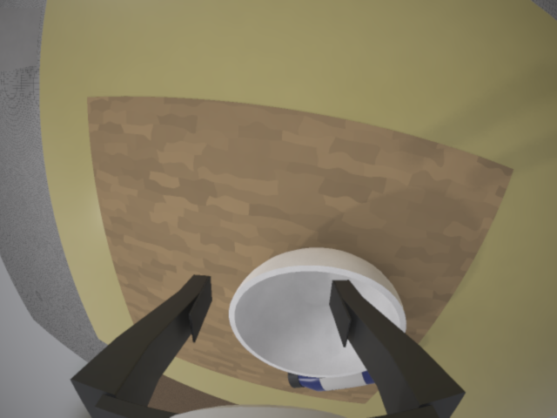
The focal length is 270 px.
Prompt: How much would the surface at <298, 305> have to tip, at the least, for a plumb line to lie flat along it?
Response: 54 degrees

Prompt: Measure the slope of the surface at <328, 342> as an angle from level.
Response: 57 degrees

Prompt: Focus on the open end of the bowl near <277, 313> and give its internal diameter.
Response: 12.5cm

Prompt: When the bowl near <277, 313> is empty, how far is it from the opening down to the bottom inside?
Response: 5.7cm

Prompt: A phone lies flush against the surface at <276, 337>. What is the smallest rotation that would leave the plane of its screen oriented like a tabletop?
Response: 65 degrees

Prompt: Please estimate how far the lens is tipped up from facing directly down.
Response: 29 degrees

